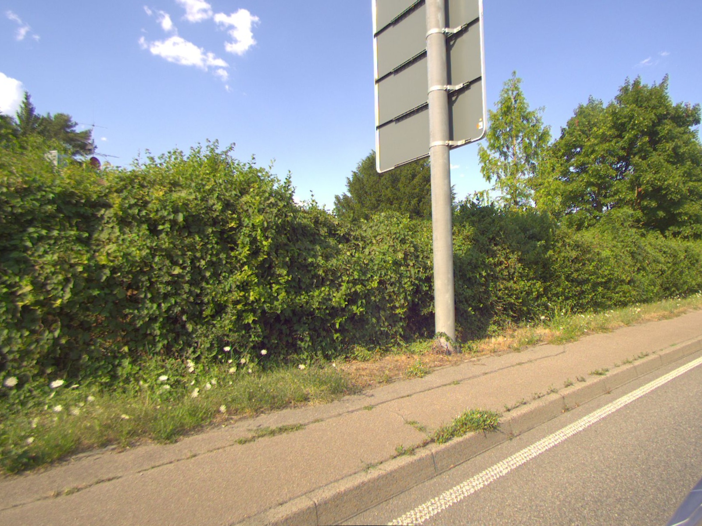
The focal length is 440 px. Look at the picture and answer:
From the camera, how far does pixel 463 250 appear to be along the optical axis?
302 inches

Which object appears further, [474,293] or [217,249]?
[474,293]

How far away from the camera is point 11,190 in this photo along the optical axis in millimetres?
4116

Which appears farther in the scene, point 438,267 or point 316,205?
point 316,205

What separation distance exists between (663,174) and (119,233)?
71.4 feet

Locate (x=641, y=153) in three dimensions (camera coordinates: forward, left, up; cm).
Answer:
(2399, -1647, 600)

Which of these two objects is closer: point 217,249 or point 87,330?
point 87,330

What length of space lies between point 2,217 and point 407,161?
5542 millimetres

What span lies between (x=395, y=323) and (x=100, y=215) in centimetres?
401

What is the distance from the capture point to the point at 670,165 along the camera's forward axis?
747 inches

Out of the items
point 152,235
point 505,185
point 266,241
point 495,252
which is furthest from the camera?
point 505,185

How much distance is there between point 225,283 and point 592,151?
22553mm

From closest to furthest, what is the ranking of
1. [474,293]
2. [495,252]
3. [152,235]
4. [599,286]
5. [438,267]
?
[152,235], [438,267], [474,293], [495,252], [599,286]

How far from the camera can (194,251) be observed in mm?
4830

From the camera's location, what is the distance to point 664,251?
14.5 m

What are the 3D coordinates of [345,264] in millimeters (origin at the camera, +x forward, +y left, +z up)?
(5853, 67, -28)

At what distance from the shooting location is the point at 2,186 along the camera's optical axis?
160 inches

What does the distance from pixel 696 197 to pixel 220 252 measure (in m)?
24.1

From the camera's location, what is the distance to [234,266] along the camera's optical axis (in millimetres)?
5109

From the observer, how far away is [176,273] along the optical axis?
4.66m

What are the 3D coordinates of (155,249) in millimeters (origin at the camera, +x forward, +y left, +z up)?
(4636, 2030, 137)

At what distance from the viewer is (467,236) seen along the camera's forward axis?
26.2 ft

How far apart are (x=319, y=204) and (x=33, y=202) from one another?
386 centimetres
